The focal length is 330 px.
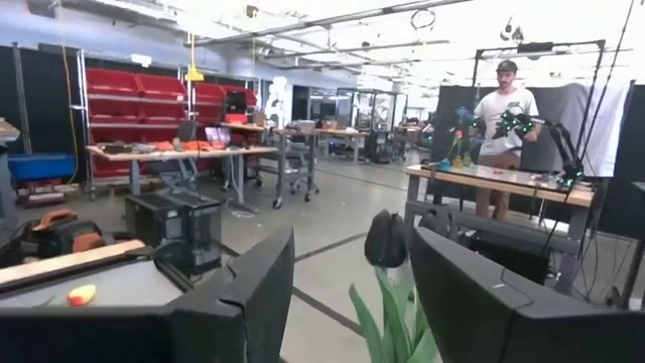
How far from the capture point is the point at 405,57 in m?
5.231

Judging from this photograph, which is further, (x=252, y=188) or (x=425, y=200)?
(x=252, y=188)

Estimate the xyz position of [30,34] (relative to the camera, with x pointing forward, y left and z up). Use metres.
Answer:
(3.775, 3.432, 1.732)

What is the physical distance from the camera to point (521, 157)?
2744 millimetres

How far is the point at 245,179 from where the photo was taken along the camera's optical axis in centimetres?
478.5

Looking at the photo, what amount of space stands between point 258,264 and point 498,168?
306.4cm

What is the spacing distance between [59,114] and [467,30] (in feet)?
16.772

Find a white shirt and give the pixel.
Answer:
(491, 107)

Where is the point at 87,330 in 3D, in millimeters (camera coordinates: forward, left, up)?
(35, 26, -16)

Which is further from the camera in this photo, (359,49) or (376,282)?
(359,49)

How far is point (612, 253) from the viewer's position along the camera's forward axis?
3.036m

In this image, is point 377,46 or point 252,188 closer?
point 252,188

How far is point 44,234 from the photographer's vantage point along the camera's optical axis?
158.3 centimetres

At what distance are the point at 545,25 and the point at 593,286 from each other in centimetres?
313.8

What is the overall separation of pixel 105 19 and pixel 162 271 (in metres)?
4.848

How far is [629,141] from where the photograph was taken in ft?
10.269

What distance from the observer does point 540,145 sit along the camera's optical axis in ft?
8.745

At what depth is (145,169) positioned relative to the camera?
3519mm
